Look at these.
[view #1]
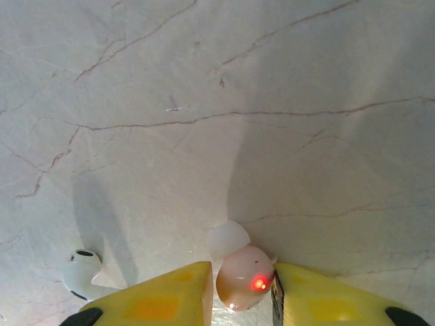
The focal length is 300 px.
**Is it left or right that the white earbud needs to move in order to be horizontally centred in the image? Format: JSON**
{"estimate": "right"}

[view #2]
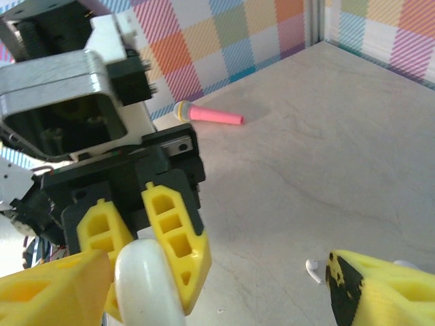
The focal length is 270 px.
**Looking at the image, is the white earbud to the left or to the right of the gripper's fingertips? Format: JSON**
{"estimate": "right"}

